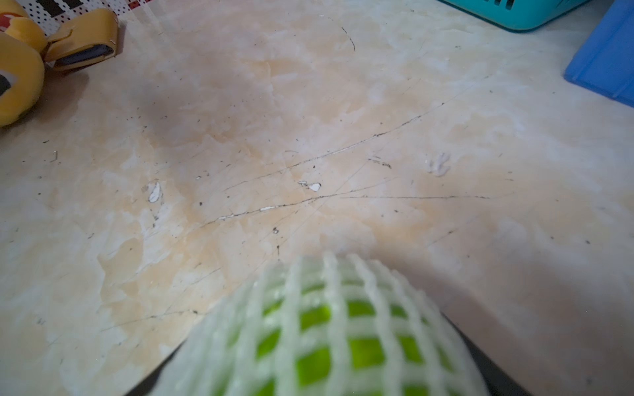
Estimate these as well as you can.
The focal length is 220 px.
> Please find the distance between the teal basket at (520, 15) and the gripper's fingertips.
Right now, the teal basket is 256 mm from the gripper tips.
